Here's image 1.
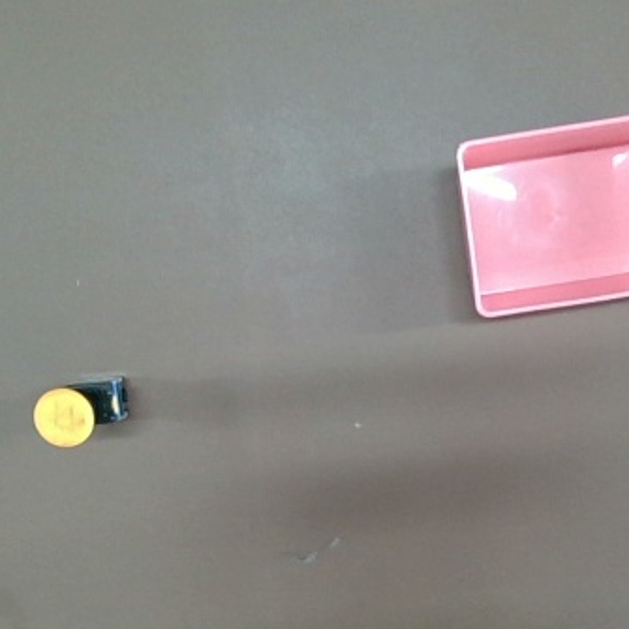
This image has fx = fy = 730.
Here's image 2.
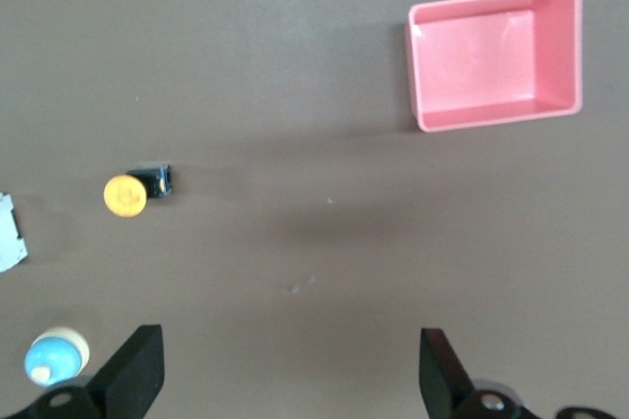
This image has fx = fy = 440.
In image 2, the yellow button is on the left.
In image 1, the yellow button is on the left.
